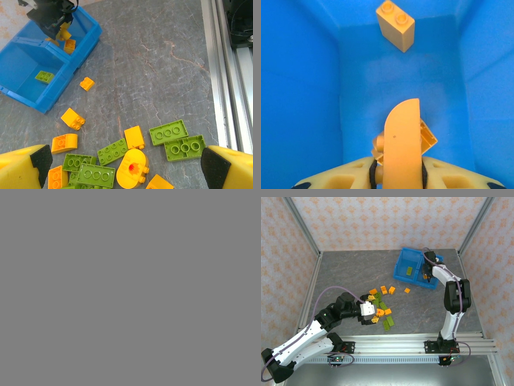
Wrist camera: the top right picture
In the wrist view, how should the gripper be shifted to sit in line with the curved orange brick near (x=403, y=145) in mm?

2 mm right, then 16 mm up

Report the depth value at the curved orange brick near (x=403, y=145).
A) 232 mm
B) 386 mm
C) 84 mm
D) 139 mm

C)

